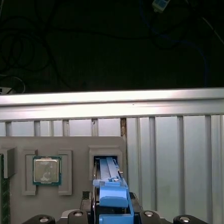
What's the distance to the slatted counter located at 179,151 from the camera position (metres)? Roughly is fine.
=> Somewhere near 0.28 metres.
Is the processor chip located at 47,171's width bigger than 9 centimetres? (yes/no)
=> No.
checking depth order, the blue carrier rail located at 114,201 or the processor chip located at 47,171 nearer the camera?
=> The blue carrier rail is nearer.
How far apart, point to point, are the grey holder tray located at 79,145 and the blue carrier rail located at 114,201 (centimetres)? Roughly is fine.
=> Somewhere around 15 centimetres.
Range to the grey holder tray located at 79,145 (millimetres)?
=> Looks like 269 millimetres.
